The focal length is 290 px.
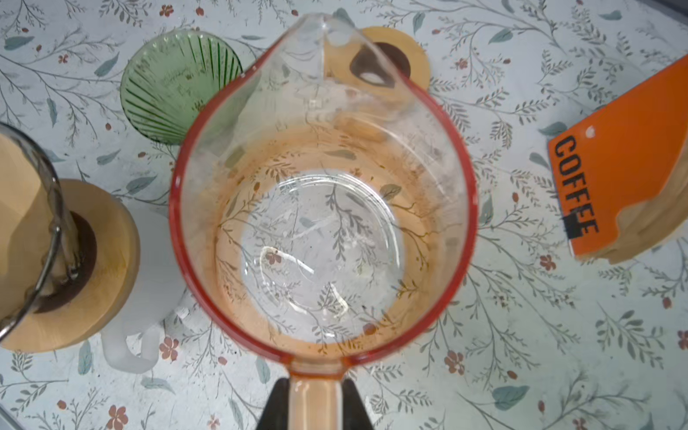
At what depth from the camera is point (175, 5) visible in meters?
0.34

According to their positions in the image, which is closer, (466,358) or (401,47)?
(466,358)

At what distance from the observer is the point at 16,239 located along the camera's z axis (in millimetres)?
105

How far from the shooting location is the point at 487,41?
0.36 meters

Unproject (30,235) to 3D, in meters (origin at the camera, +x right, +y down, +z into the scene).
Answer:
(-0.130, 0.008, 0.109)

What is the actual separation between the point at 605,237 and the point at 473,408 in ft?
0.57

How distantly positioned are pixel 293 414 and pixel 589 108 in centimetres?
41.6

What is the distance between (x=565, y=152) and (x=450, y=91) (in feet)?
0.40

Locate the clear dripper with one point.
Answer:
[56, 239]

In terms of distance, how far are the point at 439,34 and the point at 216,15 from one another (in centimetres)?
25.8

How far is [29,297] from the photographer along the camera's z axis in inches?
4.21

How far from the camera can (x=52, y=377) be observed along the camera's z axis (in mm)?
225

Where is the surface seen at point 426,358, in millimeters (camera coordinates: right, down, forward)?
(70, 118, 261)

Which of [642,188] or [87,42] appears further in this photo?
[87,42]

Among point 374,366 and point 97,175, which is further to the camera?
point 97,175

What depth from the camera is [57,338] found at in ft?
0.50

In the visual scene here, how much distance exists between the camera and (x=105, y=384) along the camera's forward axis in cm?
22.8

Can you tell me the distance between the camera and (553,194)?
0.32 m

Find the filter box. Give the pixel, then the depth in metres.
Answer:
(638, 162), 0.245 metres
